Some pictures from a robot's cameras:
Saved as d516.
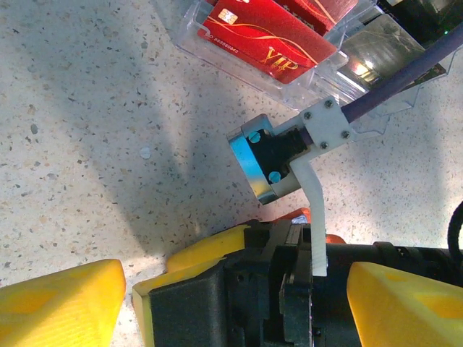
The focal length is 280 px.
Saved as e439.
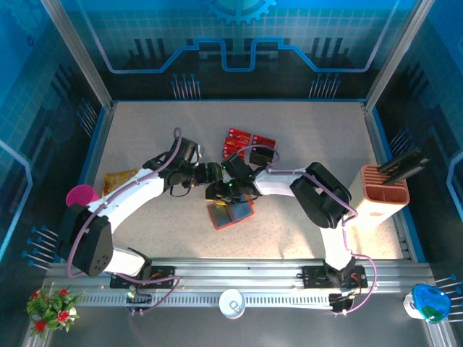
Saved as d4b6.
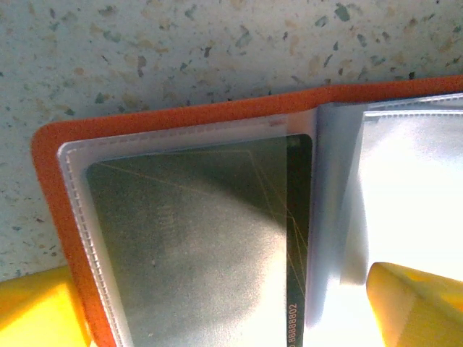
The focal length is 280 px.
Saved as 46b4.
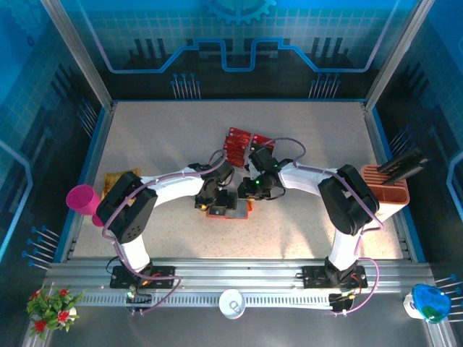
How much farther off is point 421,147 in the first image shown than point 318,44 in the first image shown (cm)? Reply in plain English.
From the camera, point 421,147 in the first image shown is more distant than point 318,44 in the first image shown by 15.4 centimeters.

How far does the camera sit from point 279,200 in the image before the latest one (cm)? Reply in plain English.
From the lens, point 279,200 in the image before the latest one is about 8.0 centimeters away.

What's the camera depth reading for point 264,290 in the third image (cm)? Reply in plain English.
The image puts point 264,290 in the third image at a depth of 9.0 centimeters.

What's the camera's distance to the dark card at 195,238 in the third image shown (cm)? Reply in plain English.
The dark card at 195,238 in the third image shown is at a depth of 7.9 centimeters.

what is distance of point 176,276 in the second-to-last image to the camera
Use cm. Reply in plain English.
Point 176,276 in the second-to-last image is at a depth of 8.2 centimeters.

